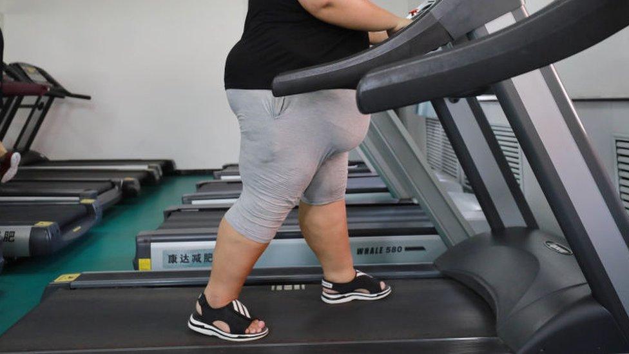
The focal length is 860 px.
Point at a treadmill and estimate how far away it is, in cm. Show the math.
Location: (288, 244)
Endpoints: (136, 242), (437, 234)
Apparent span = √((437 − 136)² + (242 − 234)²) = 301 px
Actual span ≈ 131.8 cm
Depth = focal length × actual span / apparent span = 860 × 131.8 / 301 = 376.6 cm
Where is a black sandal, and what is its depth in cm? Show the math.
Location: (226, 316)
Endpoints: (191, 314), (268, 331)
Apparent span = √((268 − 191)² + (331 − 314)²) = 79 px
Actual span ≈ 25.1 cm
Depth = focal length × actual span / apparent span = 860 × 25.1 / 79 = 273.2 cm
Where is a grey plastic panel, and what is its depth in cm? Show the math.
Location: (303, 253)
Endpoints: (151, 255), (445, 247)
Apparent span = √((445 − 151)² + (255 − 247)²) = 294 px
Actual span ≈ 127.2 cm
Depth = focal length × actual span / apparent span = 860 × 127.2 / 294 = 372.1 cm
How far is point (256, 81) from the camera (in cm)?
266.8
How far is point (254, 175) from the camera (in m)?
2.68
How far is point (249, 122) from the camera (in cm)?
267.7
